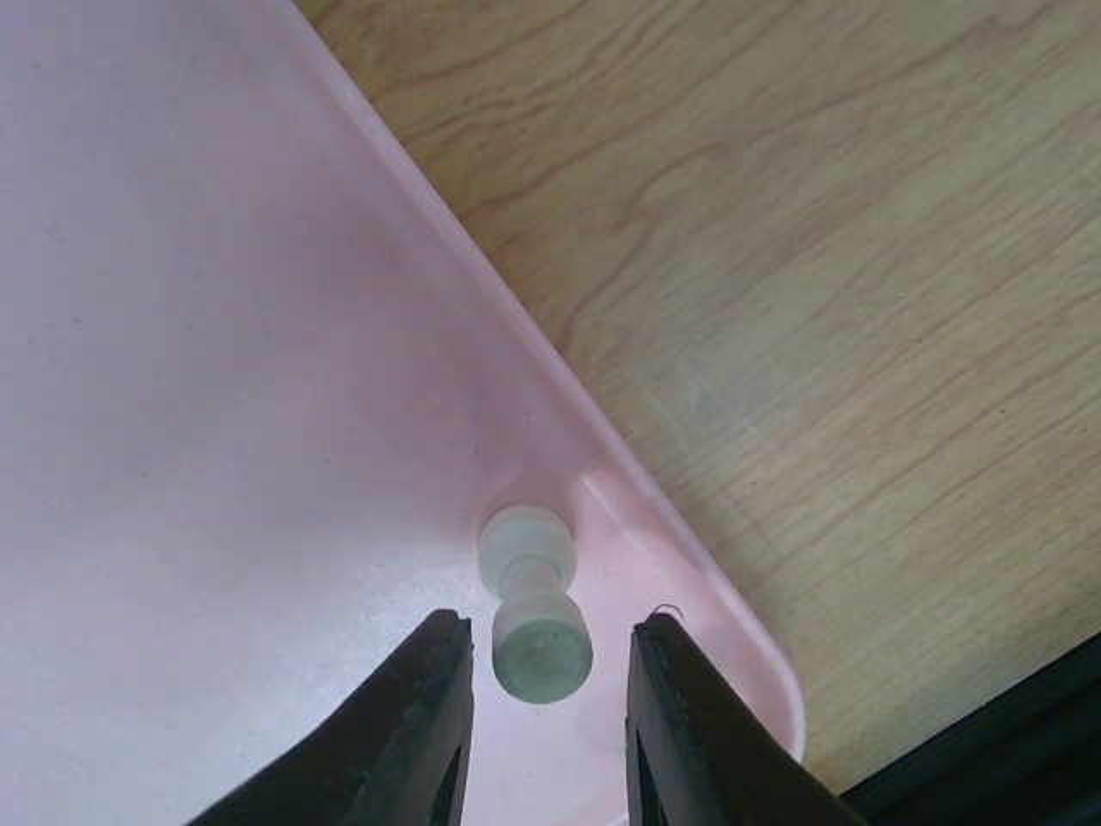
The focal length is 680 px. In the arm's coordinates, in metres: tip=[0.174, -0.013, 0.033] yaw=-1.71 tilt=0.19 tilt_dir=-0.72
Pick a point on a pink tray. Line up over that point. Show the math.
Pink tray: pixel (277, 382)
Spot straight below the gripper: (558, 651)
Error right in the picture ≈ -0.041 m
Error up in the picture ≈ 0.035 m
Picture right, in the arm's axes = (cos(yaw), sin(yaw)) = (cos(-1.71), sin(-1.71)) = (-0.139, -0.990)
Picture up, in the arm's axes = (-sin(yaw), cos(yaw)) = (0.990, -0.139)
Move = error right × picture right + error up × picture up = -0.041 × (-0.139, -0.990) + 0.035 × (0.990, -0.139) = (0.040, 0.036) m
New position = tip + move = (0.174, -0.013) + (0.040, 0.036) = (0.214, 0.023) m
Length of the move = √(0.040² + 0.036²) = 0.054 m
Lined up already (within 0.02 m)? 0.054 ≥ 0.02, so no
